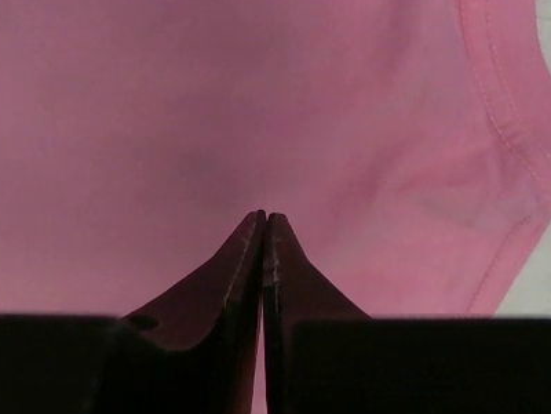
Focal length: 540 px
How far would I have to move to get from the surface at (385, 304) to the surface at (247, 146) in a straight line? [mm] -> 83 millimeters.
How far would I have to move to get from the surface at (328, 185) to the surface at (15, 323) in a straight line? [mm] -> 166 millimeters.
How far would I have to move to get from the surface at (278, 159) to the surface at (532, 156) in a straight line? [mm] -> 92 millimeters.
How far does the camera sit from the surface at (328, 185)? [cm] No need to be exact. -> 20 centimeters.
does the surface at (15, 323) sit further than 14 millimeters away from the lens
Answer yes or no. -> Yes.
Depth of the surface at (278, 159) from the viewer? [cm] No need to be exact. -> 19 centimeters.
